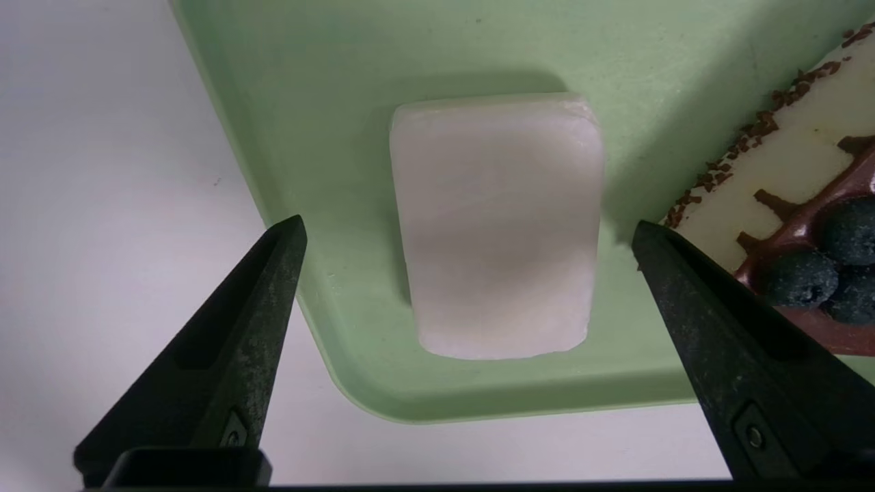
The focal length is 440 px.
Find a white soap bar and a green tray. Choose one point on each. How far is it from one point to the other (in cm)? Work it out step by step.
White soap bar: at (496, 156), depth ~ 11.9 cm
Green tray: at (675, 63), depth ~ 12.8 cm
Gap in the image plane ~ 6.1 cm
Depth gap = 12.8 - 11.9 = 0.9 cm
Distance = sqrt(gap in the image plane**2 + depth gap**2) = sqrt(6.1**2 + 0.9**2) = 6.2 cm
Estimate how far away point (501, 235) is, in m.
0.129
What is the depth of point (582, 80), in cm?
13.2
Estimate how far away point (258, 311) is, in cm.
8.9
